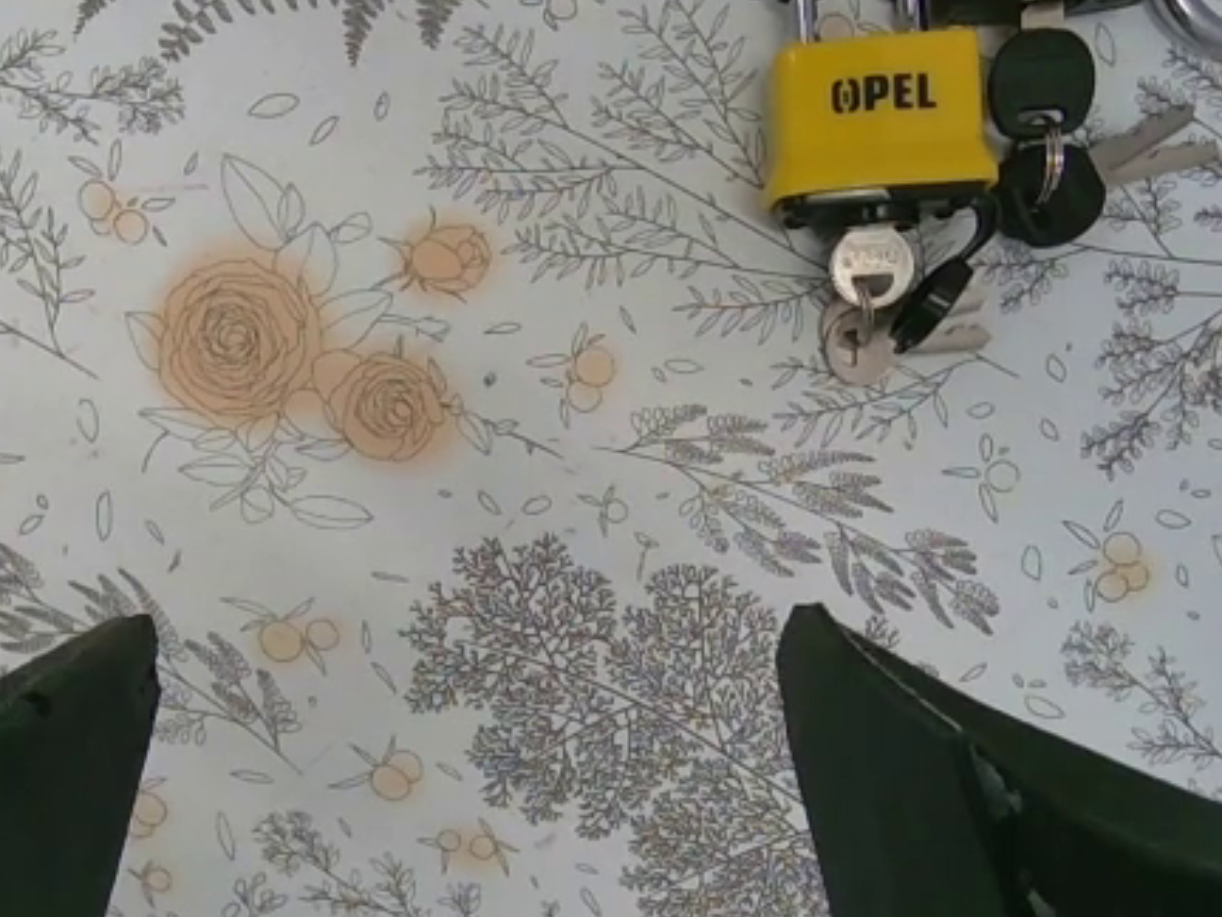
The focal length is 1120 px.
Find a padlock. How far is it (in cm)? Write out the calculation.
Position in the image: (878, 114)
Edge pixels: (784, 50), (977, 50)
Span in the image = 977 - 784 = 193 px
Actual span ~ 4.1 cm
Distance = focal length * actual span / span in the image = 1120 * 4.1 / 193 = 23.8 cm
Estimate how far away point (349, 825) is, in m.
0.297
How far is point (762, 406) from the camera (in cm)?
27.6
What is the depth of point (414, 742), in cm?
29.3
